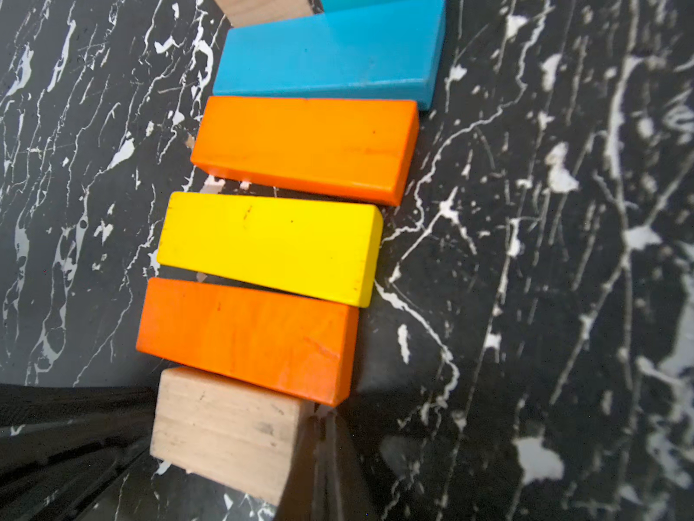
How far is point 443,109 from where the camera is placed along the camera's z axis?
0.346 ft

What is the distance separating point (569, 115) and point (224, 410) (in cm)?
13.6

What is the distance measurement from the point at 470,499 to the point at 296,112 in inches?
4.98

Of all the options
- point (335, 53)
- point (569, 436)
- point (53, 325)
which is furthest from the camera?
point (53, 325)

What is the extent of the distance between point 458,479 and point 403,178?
85mm

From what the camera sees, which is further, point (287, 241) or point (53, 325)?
point (53, 325)

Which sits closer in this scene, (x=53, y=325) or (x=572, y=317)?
(x=572, y=317)

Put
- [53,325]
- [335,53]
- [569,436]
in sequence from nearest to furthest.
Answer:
1. [569,436]
2. [335,53]
3. [53,325]

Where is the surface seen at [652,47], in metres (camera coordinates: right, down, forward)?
(0.087, -0.057, 0.090)

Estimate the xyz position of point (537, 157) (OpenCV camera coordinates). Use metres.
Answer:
(0.058, -0.029, 0.094)

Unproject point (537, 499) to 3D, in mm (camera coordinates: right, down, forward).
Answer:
(50, 58, 79)

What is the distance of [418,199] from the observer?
4.03 inches

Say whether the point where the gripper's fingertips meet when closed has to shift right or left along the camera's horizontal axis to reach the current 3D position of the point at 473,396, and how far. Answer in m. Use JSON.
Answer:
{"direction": "right", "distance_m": 0.042}

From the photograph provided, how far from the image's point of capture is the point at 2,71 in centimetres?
22.6

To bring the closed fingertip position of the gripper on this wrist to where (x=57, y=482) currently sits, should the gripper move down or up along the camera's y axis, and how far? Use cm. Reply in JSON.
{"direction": "down", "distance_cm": 1.9}

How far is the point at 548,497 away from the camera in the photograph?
79 millimetres

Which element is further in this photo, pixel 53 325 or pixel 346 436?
pixel 53 325

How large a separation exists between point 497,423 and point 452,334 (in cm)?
2.5

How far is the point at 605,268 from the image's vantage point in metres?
0.084

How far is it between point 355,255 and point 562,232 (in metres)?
0.060

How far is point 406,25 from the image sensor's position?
0.098 meters

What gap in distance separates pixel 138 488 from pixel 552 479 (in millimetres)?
152

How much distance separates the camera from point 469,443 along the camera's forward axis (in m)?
0.085

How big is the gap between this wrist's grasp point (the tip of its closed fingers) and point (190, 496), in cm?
6.7

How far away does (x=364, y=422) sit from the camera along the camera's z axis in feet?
0.311

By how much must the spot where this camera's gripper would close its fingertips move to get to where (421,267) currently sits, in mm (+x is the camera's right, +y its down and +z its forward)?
(30, -49, 4)

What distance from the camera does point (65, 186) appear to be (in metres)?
0.169
